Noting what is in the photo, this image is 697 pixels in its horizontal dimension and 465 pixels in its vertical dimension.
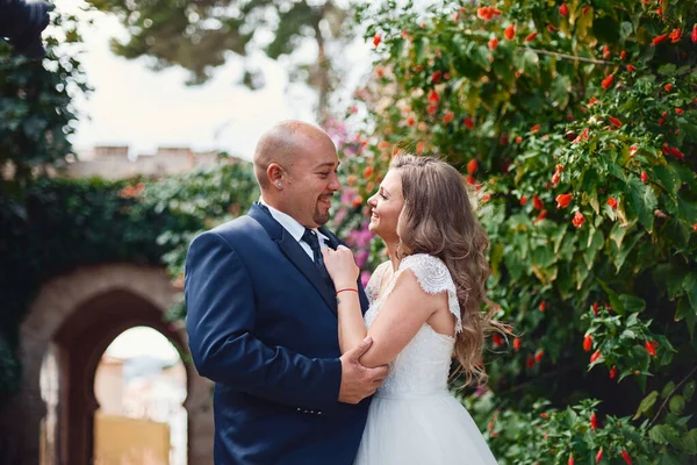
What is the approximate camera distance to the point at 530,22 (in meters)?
4.08

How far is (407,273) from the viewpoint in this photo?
100.0 inches

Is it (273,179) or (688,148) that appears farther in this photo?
(688,148)

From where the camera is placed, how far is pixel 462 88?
4098 mm

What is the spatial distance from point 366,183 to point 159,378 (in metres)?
21.0

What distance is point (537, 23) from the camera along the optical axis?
3695mm

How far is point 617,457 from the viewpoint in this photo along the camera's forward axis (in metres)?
3.29

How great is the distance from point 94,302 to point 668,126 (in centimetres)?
919

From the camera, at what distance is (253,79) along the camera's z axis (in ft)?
42.0

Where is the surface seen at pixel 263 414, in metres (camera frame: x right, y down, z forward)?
(-0.24, 0.51, 2.37)

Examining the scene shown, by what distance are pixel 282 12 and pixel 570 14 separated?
9.23 m

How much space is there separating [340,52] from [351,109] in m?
4.10

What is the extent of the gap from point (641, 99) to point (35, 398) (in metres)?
8.20

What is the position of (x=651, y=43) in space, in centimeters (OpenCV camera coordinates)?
(125, -78, 351)

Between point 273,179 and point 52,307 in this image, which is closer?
point 273,179

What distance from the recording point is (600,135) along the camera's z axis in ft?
9.34

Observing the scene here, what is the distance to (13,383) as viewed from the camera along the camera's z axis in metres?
8.84

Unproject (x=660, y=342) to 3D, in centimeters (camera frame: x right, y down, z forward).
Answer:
(115, 41, 314)

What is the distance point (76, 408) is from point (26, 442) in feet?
10.7

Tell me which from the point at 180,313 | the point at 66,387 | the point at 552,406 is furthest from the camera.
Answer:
the point at 66,387

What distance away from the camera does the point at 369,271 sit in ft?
18.4

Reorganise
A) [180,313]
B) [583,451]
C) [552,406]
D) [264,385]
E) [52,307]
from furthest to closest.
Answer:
[52,307]
[180,313]
[552,406]
[583,451]
[264,385]

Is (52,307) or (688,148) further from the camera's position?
(52,307)
